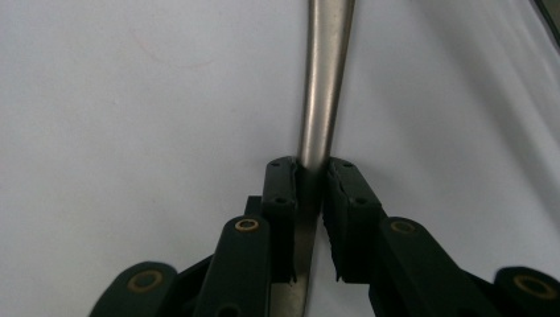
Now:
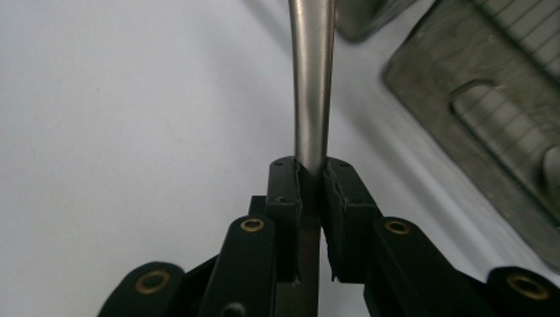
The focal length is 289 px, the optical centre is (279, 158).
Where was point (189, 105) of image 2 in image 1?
out of view
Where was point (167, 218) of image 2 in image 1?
[144, 174]
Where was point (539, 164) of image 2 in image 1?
out of view
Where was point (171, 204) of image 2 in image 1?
[147, 153]
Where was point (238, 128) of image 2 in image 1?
[249, 34]
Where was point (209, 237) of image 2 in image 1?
[207, 201]
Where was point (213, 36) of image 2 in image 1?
out of view
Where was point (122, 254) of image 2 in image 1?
[86, 220]
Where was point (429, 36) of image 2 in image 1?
out of view
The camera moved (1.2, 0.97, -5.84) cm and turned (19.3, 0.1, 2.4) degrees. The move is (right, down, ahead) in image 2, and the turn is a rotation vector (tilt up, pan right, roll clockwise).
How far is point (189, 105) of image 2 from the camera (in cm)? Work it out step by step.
Same point in image 1: out of view, so can't triangulate
Depth by eye ≈ 16.3 cm
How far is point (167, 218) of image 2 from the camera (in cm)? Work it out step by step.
Same point in image 1: (144, 174)
Lens distortion: small
Without the rotation = (144, 174) rotated by (-19.3, -0.1, -2.4) degrees = (135, 284)
Shift in y = 284 − 218 = 66 px
Pixels from centre = 284 − 158 = 126 px
Depth = (focal length × move down − pixels from centre × move ahead) ÷ shift = (289 × 0.97 − 126 × (-5.84)) ÷ 66 = (280.33 − (-735.84)) ÷ 66 = 1016.17 ÷ 66 = 15.4 cm
